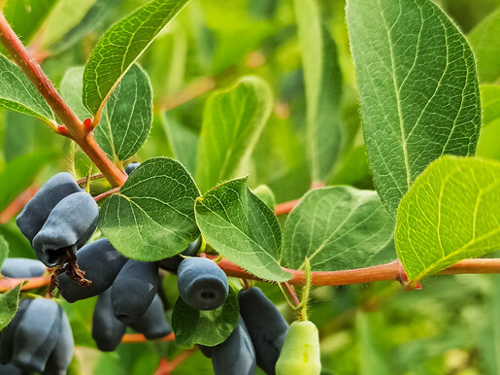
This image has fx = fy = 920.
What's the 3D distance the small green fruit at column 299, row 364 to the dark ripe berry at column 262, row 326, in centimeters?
1.8 cm
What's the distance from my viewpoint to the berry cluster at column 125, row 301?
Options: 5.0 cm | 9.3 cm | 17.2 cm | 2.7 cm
17.2 cm
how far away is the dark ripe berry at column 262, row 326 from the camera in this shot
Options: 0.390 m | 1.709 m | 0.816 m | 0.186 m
0.186 m
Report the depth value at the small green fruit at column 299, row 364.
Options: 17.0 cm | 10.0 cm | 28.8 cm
17.0 cm
